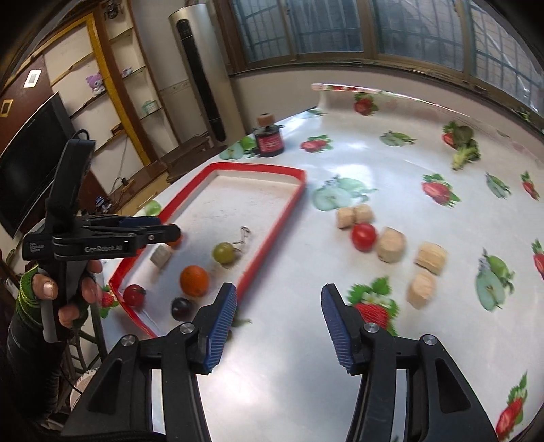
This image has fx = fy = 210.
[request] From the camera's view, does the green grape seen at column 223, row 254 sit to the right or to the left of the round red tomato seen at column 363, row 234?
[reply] left
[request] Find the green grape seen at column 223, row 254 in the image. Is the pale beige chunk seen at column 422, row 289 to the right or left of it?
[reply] right
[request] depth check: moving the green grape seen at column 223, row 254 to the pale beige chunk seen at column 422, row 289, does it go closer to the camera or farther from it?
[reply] closer
